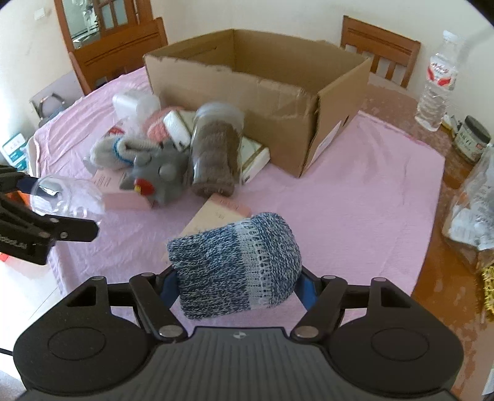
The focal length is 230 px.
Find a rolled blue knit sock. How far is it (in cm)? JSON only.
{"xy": [234, 262], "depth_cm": 11.0}
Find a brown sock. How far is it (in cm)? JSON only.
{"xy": [216, 148], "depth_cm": 20.5}
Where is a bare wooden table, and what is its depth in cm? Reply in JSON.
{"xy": [399, 101], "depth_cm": 38.8}
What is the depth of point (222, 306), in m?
0.110
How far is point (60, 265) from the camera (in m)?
0.189
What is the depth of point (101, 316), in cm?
5.6
